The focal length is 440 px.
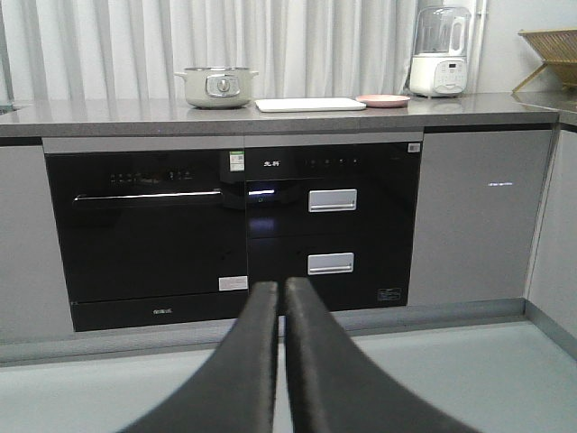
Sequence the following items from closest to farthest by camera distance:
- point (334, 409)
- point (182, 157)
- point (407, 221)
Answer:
point (334, 409) < point (182, 157) < point (407, 221)

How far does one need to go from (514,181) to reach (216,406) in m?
1.72

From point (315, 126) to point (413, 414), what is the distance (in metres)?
1.37

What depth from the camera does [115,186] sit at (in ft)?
4.55

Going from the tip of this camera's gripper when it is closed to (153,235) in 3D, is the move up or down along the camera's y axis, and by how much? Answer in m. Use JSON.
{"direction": "down", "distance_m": 0.099}

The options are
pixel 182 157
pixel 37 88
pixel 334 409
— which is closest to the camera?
pixel 334 409

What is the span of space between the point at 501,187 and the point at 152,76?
1436mm

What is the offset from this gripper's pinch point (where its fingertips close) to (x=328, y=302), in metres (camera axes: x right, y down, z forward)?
(0.183, 0.360, 1.516)

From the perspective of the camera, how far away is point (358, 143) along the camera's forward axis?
1.45m

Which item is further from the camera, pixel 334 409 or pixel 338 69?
pixel 338 69

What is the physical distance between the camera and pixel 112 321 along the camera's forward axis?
1.53 metres

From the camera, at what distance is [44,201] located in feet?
4.49

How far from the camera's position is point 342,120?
1406 mm

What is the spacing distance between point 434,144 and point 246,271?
764 millimetres

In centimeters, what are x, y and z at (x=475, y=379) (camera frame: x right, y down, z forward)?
(64.0, 59.5, 146.1)

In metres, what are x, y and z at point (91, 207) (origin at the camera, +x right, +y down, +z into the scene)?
(-0.579, 0.033, 1.389)

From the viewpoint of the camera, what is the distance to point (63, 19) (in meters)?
1.82

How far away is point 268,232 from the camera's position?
1.51 meters

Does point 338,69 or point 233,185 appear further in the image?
point 338,69

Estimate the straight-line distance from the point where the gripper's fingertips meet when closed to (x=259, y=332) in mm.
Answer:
33

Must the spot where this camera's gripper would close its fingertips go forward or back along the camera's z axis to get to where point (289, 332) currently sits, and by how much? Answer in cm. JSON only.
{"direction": "back", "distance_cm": 1.8}

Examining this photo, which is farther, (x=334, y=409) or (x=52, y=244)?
(x=52, y=244)

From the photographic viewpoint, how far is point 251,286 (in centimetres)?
156.8

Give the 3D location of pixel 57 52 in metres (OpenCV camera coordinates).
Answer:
(-0.901, -0.585, 1.832)

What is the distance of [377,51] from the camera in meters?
2.00

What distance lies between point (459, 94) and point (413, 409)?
2.03 meters

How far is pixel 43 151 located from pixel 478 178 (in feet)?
4.59
